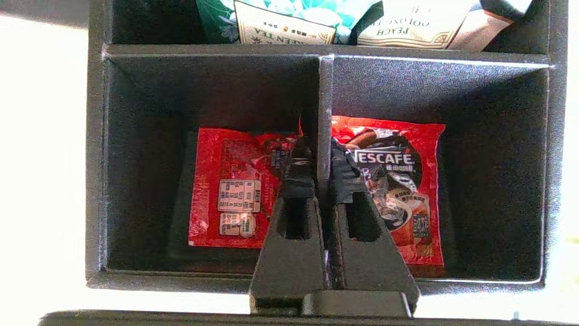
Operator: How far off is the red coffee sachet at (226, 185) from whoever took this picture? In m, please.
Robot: 0.189m from the camera.
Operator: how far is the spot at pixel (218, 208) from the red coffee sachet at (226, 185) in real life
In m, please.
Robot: approx 0.015m
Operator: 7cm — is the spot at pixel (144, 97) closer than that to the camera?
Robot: No.
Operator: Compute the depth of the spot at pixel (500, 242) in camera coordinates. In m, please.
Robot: Depth: 0.155m.
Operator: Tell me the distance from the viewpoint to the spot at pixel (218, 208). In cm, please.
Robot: Looks like 18.5cm.
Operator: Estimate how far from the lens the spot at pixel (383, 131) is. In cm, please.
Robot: 19.4cm or so.
